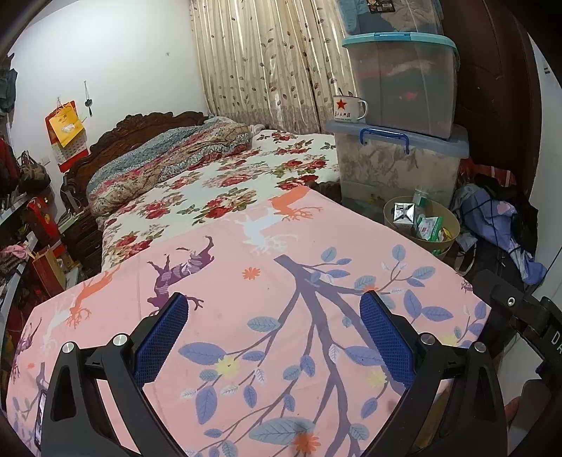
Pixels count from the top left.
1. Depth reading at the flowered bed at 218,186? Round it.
99 centimetres
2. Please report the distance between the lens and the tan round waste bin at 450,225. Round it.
43 centimetres
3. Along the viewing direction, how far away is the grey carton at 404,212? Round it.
38 centimetres
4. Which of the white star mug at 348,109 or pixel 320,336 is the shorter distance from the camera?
pixel 320,336
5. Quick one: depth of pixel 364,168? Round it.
62 centimetres
